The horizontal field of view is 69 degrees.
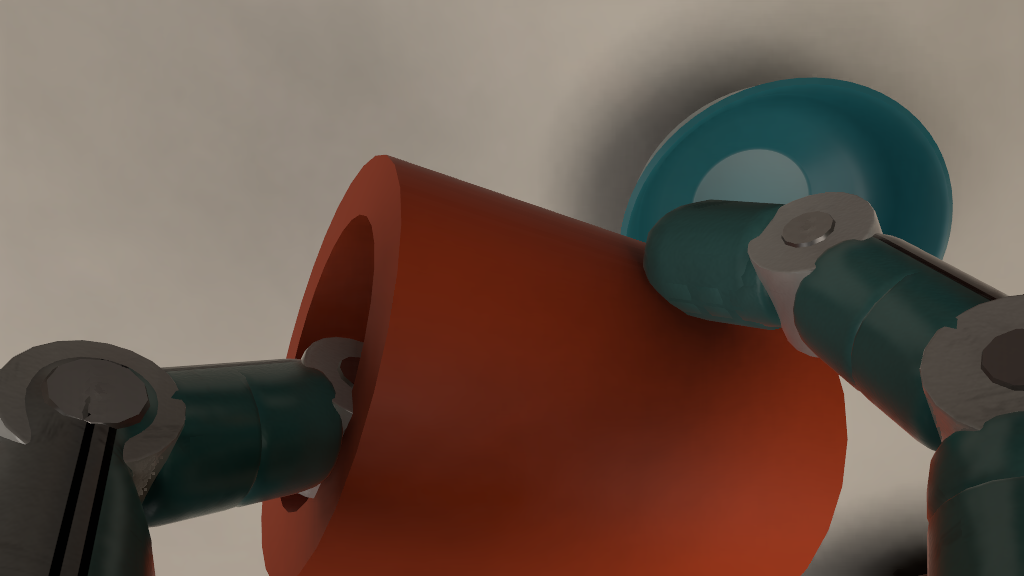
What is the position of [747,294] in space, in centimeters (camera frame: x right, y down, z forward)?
(3.2, 0.1, 10.2)

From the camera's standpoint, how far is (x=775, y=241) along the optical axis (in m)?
0.098

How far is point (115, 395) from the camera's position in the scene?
0.075 m

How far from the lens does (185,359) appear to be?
1.170ft

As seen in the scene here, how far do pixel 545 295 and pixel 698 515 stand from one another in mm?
41

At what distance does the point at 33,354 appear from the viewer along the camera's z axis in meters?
0.075

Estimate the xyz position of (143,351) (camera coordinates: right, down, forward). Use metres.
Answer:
(-0.176, 0.030, 0.355)

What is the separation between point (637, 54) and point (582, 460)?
0.227 m

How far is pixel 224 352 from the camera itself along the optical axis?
1.164 feet

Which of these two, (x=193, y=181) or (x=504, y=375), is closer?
(x=504, y=375)

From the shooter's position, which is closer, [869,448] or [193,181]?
[193,181]

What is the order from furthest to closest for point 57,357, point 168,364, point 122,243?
point 168,364
point 122,243
point 57,357

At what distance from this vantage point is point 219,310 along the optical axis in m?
0.345

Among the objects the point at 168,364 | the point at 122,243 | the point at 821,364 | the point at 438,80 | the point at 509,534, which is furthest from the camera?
the point at 168,364

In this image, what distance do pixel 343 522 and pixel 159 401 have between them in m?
0.027

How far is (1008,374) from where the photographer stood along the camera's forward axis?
0.066 metres

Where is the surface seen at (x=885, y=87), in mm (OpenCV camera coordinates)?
(149, -80, 296)

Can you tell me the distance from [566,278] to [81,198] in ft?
0.959

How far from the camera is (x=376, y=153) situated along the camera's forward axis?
1.020ft

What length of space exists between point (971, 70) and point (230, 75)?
294 millimetres

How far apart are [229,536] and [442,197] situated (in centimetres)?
36.6

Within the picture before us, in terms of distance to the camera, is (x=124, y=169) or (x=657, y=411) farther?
(x=124, y=169)

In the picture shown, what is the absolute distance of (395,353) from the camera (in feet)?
0.294
